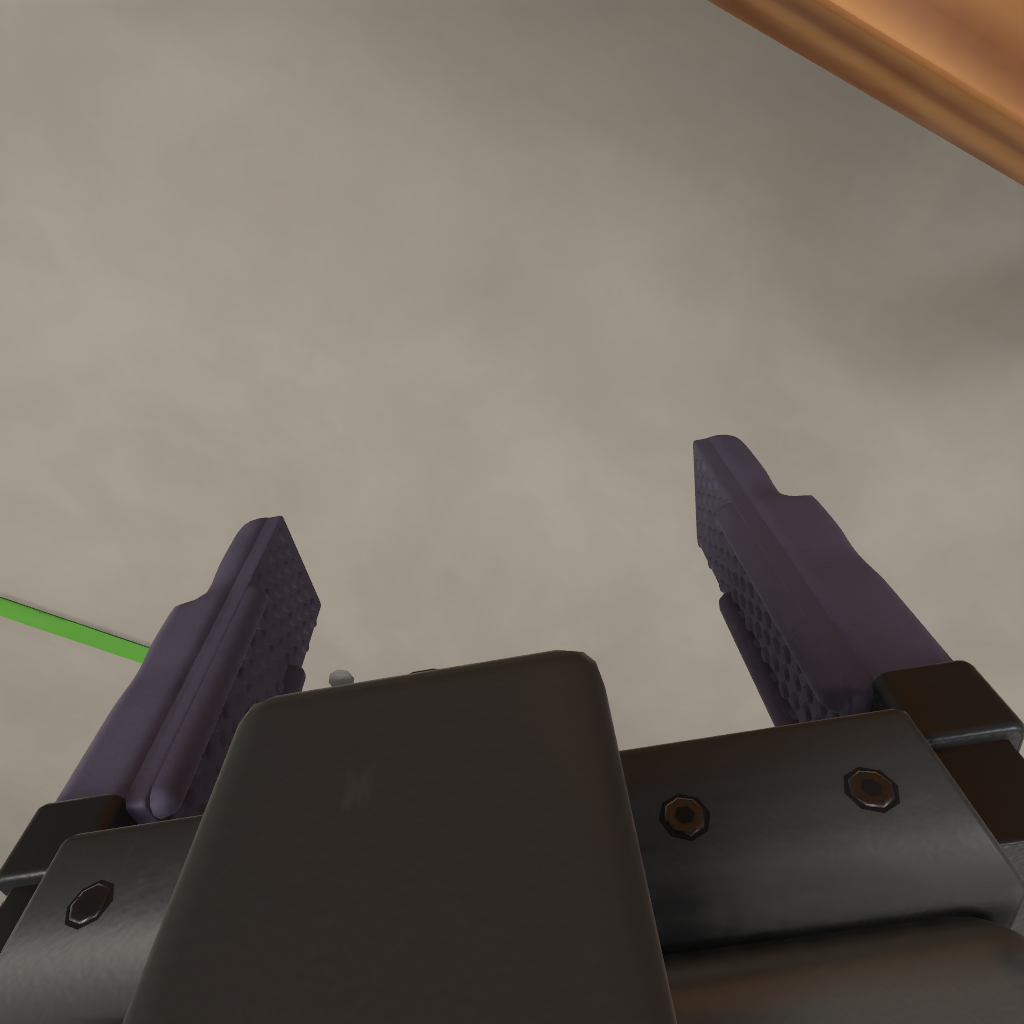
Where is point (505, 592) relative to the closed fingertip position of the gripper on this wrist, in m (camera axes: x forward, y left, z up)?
(1.061, 0.008, -0.145)

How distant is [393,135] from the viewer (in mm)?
849

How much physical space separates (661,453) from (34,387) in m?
1.01

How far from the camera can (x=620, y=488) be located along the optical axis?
1095mm

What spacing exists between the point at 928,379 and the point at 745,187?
0.40m

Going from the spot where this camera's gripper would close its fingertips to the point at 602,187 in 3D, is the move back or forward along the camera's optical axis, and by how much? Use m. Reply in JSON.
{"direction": "forward", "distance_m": 0.709}

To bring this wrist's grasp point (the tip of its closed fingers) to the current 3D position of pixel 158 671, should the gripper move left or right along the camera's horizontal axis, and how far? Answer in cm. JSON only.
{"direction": "left", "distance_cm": 5.6}

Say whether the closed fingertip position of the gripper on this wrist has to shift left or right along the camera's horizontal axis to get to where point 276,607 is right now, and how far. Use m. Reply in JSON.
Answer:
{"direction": "left", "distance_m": 0.046}

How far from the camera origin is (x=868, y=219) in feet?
2.85

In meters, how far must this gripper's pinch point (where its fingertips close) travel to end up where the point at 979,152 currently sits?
0.17

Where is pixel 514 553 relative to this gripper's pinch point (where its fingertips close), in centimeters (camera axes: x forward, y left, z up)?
(101.5, -0.8, -7.0)

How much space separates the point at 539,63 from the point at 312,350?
19.39 inches

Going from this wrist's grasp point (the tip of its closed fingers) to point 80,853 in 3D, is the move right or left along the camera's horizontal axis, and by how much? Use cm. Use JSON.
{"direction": "left", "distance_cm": 4.4}

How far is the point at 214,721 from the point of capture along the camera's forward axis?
0.347 feet

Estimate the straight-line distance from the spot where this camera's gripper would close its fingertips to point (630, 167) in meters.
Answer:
0.84

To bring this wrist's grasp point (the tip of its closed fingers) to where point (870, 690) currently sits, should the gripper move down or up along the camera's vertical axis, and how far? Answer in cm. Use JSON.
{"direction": "down", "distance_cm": 1.9}

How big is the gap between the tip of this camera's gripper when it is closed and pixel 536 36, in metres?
0.85

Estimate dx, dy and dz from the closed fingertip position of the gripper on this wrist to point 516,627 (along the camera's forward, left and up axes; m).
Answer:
(1.103, -0.013, -0.217)

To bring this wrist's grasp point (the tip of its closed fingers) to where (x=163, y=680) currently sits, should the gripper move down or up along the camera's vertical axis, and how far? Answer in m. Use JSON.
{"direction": "down", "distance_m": 0.024}

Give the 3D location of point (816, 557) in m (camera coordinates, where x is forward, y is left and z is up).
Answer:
(0.106, -0.049, -0.007)
